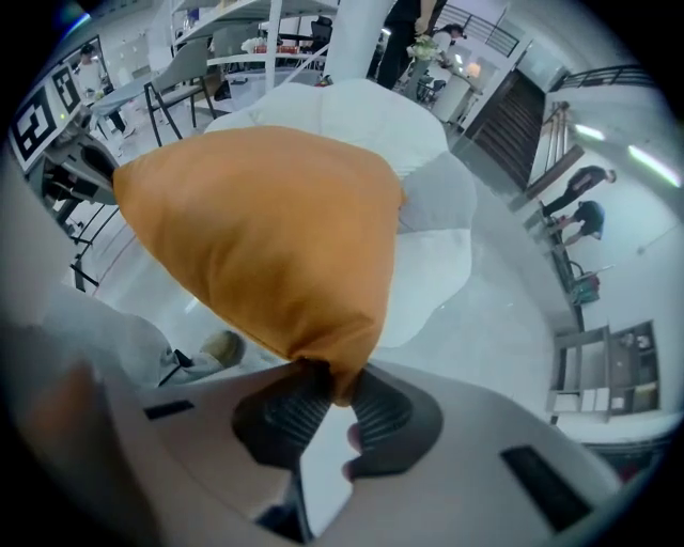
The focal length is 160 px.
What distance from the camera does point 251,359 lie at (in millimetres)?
453

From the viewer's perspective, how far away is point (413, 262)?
383 mm

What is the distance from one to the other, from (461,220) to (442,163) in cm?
18.8

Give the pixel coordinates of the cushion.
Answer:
[263,230]

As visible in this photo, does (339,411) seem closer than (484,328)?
Yes

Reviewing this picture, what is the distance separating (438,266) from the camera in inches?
14.51

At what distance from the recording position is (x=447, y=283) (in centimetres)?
36.0

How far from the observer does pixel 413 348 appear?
2.005 ft

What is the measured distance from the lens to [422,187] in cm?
41.3

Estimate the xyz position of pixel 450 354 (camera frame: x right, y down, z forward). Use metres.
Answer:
(0.505, 0.369, 0.641)

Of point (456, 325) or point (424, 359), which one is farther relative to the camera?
point (456, 325)

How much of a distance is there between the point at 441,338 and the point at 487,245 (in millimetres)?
951

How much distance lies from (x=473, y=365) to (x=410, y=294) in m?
0.737

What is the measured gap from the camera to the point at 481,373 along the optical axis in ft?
2.093

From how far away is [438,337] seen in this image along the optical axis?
65.8 cm

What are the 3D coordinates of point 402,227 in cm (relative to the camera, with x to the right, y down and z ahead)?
(17.8, -15.1, 46.4)

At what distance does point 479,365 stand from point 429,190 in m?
0.911

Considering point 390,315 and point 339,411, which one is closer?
point 390,315
